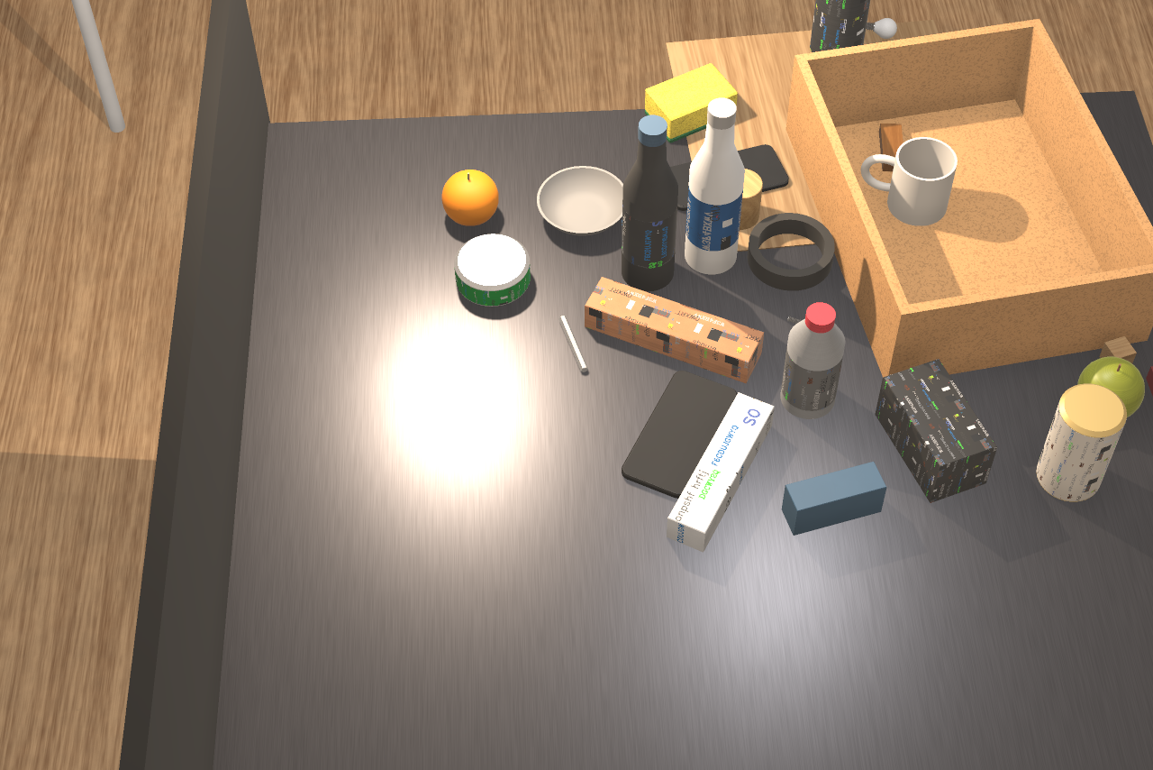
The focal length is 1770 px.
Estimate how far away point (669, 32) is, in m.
3.405
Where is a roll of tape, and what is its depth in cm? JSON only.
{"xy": [792, 227], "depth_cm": 204.8}
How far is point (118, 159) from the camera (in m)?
3.211
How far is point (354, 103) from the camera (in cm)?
329.3
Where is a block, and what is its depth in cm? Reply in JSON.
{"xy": [890, 142], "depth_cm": 212.2}
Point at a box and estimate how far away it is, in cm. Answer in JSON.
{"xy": [720, 472], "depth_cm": 181.2}
